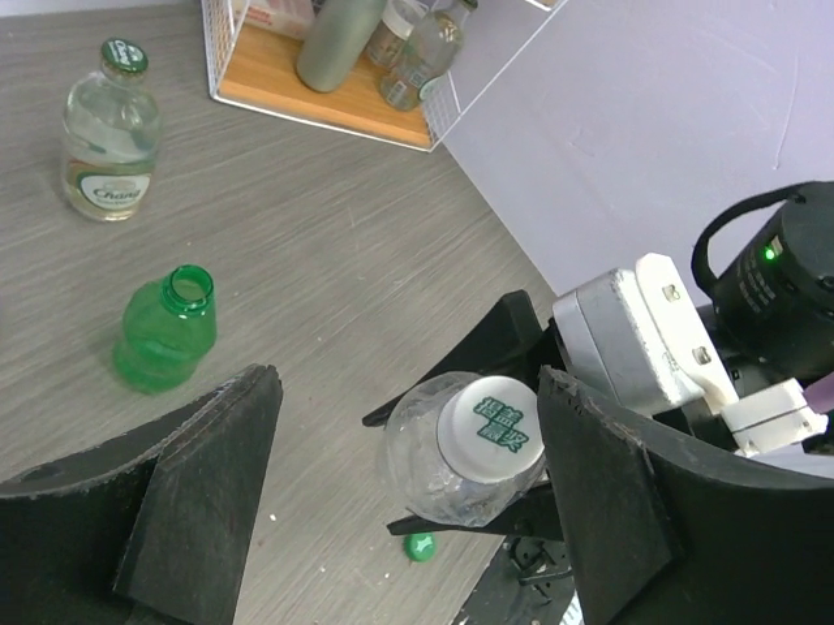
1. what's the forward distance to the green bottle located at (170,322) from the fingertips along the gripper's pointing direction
12 cm
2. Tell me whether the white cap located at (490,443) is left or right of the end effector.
right
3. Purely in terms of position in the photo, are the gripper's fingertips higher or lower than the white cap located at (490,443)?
higher
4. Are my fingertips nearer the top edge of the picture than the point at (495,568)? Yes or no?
yes
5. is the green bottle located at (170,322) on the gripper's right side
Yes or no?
no
